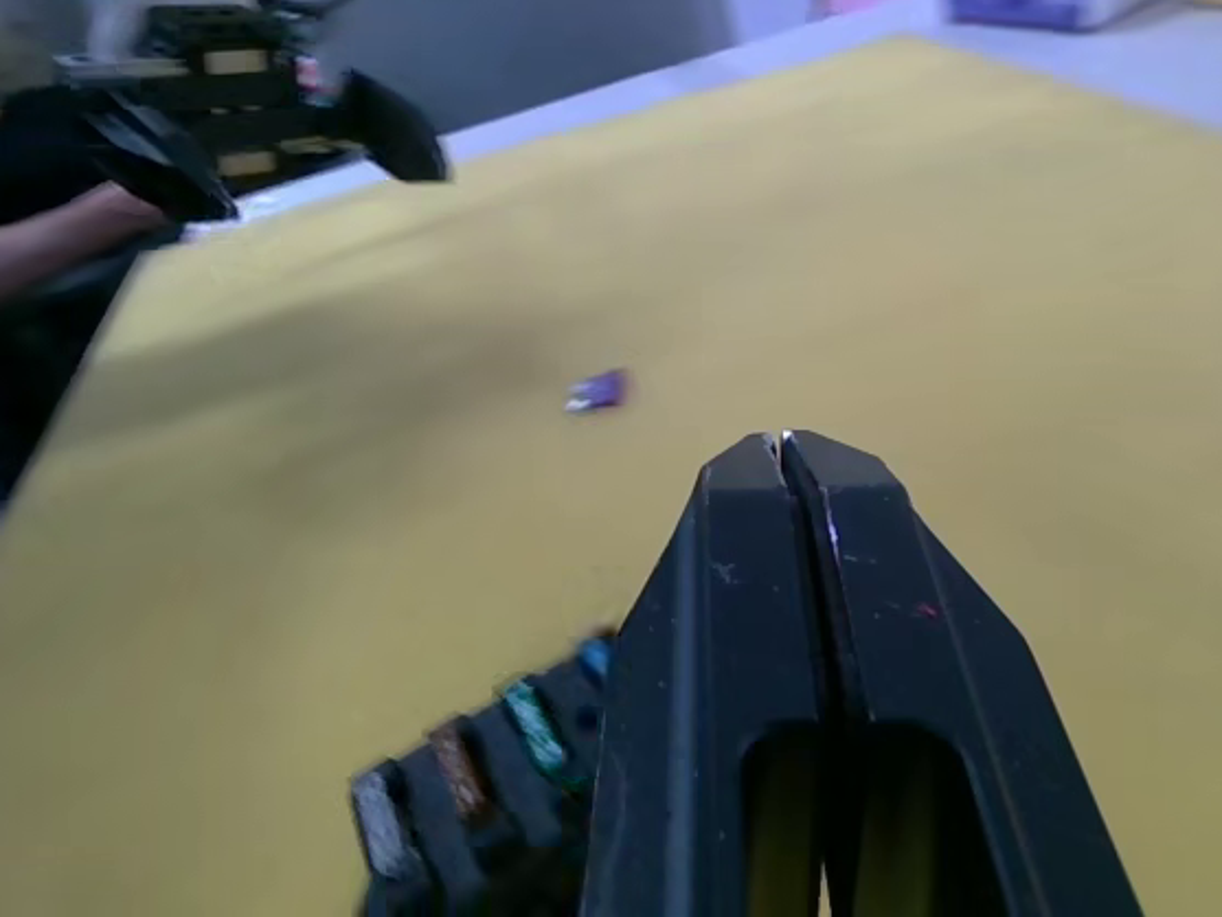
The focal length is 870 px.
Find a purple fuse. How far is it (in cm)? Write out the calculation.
Position in the image: (602, 391)
Edges: (571, 396), (625, 386)
Apparent span = sqrt((625 - 571)^2 + (396 - 386)^2) = 55 px
Physical span: about 1.9 cm
Depth = focal length * physical span / apparent span = 870 * 1.9 / 55 = 30.1 cm
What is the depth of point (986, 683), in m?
0.06
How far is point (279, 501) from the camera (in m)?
0.28
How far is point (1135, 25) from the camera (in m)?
0.56
